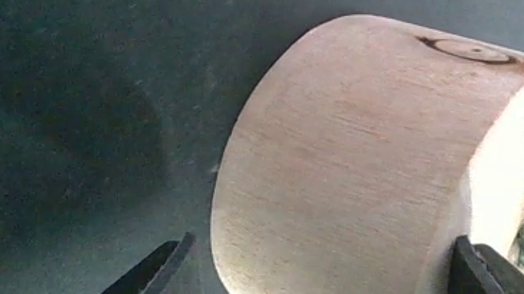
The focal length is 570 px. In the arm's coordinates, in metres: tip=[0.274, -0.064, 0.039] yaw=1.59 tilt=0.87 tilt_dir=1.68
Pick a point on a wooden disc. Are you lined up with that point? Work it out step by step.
Wooden disc: pixel (393, 188)
Spot straight below the gripper: (326, 273)
Error right in the image: about 0.011 m
Error up in the image: about 0.015 m
Image right, in the arm's axes = (cos(yaw), sin(yaw)) = (cos(1.59), sin(1.59)) = (-0.019, 1.000)
Image up, in the arm's axes = (-sin(yaw), cos(yaw)) = (-1.000, -0.019)
Move = error right * image right + error up * image up = 0.011 * (-0.019, 1.000) + 0.015 * (-1.000, -0.019) = (-0.015, 0.011) m
Goal = tip + move = (0.274, -0.064) + (-0.015, 0.011) = (0.259, -0.053) m
Length of the move = sqrt((-0.015)^2 + 0.011^2) = 0.019 m
Lined up (within 0.02 m)? 0.019 < 0.02, so yes
